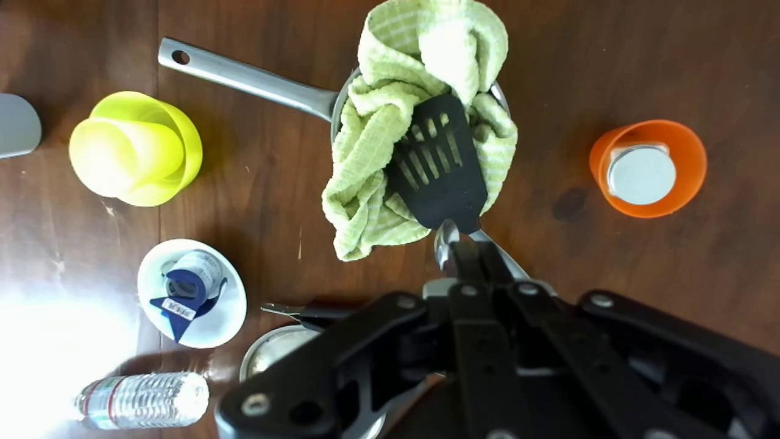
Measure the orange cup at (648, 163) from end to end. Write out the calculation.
Real size ≈ 7.8 cm
Opposite edges: (639, 122), (660, 216)
Size in pixels = √((660 - 639)² + (216 - 122)²) = 96 px
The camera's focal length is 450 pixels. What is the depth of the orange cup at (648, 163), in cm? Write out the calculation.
Distance = focal length · real size / size in pixels = 450 · 7.8 / 96 = 36.6 cm
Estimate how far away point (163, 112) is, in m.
0.49
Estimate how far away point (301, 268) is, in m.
0.53
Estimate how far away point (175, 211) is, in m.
0.54
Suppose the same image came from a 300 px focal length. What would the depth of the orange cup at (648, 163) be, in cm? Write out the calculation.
Distance = focal length · real size / size in pixels = 300 · 7.8 / 96 = 24.4 cm
